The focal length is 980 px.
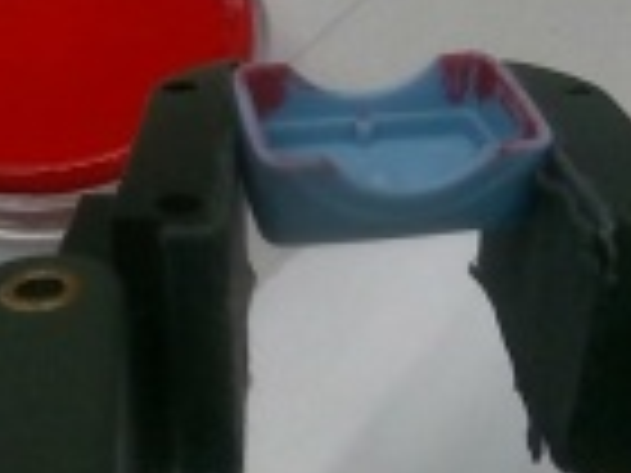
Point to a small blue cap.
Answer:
[385,150]

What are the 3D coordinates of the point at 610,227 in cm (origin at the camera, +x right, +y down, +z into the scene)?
(2.4, -0.1, 7.9)

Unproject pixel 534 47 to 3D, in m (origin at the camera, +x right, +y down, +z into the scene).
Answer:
(0.045, -0.039, 0.203)

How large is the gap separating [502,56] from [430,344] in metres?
0.070

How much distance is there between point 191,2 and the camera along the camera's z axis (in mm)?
190

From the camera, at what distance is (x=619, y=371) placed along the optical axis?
8.4 centimetres

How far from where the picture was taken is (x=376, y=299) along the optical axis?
16.7 centimetres

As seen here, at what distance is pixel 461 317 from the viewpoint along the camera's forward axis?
16.5cm

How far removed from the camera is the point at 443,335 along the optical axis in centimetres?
16.3

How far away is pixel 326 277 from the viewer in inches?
6.68

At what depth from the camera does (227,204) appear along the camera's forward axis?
8.5 centimetres

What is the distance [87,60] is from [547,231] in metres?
0.115

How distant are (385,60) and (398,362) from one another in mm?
69

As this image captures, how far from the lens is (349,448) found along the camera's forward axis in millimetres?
152
